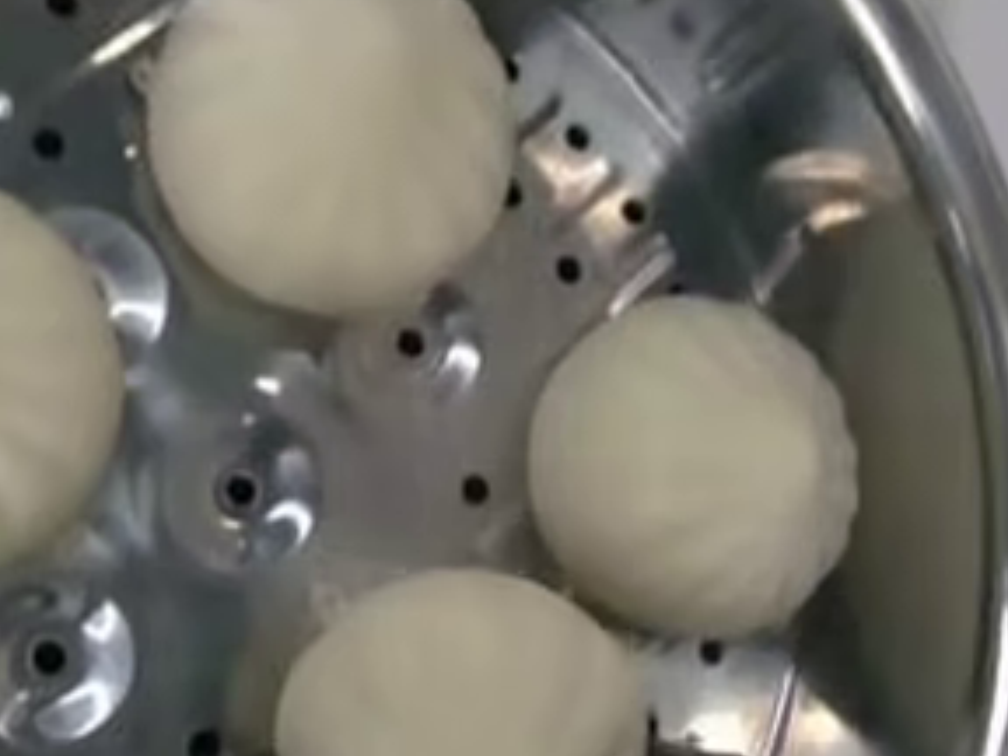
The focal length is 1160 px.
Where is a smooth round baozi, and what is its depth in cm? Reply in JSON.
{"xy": [691, 435], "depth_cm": 22.9}
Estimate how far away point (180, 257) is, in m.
0.244
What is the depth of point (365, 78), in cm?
20.7
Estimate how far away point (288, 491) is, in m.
0.247
